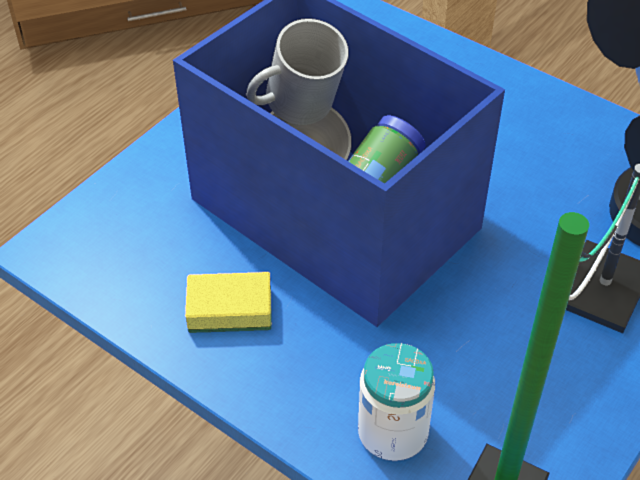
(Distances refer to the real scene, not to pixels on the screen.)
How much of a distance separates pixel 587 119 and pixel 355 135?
12.71 inches

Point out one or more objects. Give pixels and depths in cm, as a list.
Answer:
- jar (396,401): 98.8 cm

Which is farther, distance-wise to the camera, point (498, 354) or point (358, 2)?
point (358, 2)

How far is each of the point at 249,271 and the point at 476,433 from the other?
328 mm

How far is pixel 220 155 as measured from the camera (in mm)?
1198

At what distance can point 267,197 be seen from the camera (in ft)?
3.87

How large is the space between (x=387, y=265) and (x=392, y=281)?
0.04 meters

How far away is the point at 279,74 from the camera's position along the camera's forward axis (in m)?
1.18

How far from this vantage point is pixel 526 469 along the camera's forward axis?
104.7cm

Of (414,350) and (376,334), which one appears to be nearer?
(414,350)

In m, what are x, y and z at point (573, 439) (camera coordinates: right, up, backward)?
(0.262, -0.206, -1.086)

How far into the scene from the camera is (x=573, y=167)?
134.9 cm

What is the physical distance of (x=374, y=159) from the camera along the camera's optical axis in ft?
3.80

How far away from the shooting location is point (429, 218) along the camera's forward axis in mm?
1136

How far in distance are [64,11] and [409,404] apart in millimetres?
1860

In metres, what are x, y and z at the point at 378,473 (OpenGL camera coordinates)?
(0.059, -0.235, -1.061)

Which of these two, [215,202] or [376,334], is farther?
[215,202]

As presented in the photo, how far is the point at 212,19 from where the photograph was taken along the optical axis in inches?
115.81
